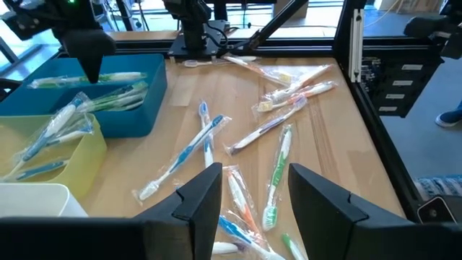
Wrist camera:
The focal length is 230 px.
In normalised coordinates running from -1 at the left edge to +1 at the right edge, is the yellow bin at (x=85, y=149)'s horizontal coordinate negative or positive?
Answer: negative
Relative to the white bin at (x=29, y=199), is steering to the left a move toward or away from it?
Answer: toward
